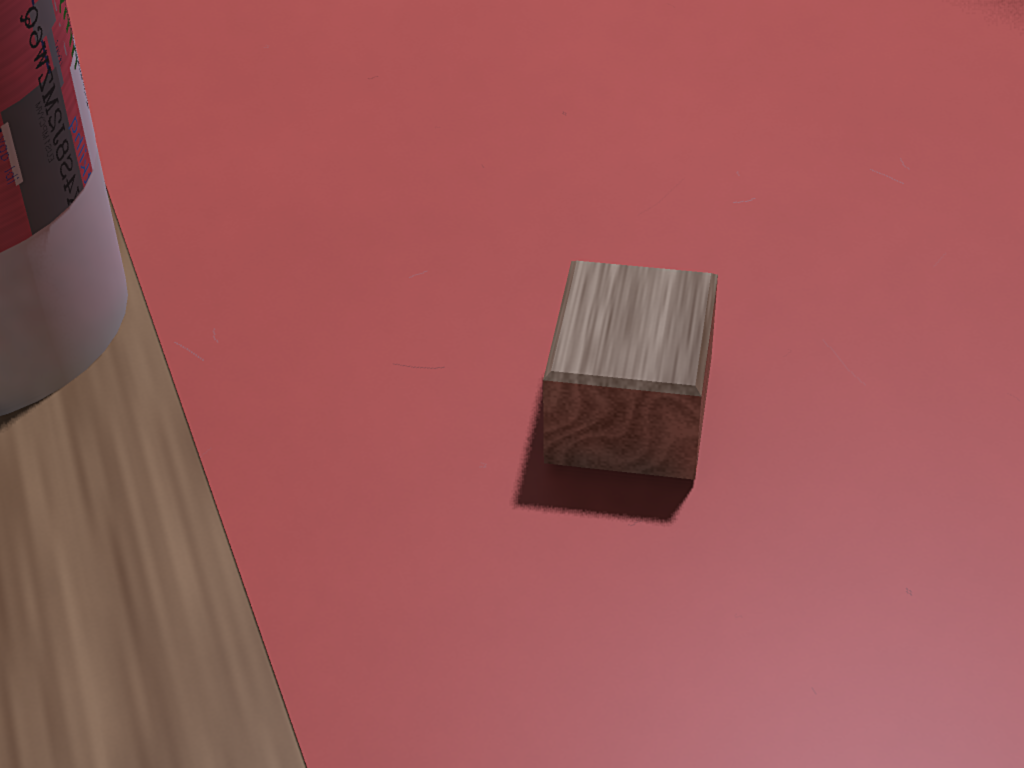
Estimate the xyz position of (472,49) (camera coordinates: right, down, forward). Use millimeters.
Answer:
(-11, -91, 472)

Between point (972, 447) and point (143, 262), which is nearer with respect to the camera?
point (972, 447)

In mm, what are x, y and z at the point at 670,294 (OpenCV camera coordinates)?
(32, -18, 353)

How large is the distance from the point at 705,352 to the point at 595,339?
0.072ft

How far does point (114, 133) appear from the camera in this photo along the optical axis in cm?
44.6

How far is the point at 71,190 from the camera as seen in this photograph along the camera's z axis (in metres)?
0.356

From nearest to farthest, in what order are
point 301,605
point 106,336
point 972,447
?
point 301,605 < point 972,447 < point 106,336

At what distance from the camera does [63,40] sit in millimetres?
344

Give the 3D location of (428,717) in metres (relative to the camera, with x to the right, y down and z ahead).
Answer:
(-0.015, 0.059, 0.308)

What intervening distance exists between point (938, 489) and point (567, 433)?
7.5 cm

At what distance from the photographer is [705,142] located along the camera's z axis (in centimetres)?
43.8

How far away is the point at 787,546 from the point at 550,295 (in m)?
0.089

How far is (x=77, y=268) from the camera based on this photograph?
365mm

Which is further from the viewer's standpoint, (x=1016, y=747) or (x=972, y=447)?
(x=972, y=447)

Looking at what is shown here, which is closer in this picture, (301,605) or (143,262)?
(301,605)

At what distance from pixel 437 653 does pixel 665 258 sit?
0.126 m

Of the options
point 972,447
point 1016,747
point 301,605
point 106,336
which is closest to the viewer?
point 1016,747

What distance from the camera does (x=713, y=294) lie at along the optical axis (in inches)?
13.96

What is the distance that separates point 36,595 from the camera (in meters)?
0.331

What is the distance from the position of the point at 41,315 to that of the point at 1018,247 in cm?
22.1

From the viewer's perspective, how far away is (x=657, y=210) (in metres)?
0.417

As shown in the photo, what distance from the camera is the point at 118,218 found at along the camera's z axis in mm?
419

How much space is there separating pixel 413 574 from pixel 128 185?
0.490 ft
